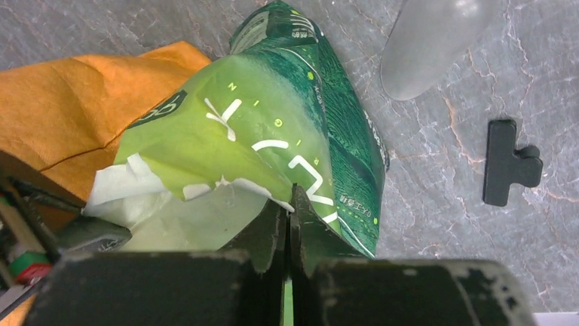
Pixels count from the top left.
Does the ray from the fingers go within 1 cm of the green bag seen at 271,118? Answer yes or no.
No.
Would the green bag seen at 271,118 remain out ahead of the end effector after it moves 5 cm forward? Answer yes or no.
No.
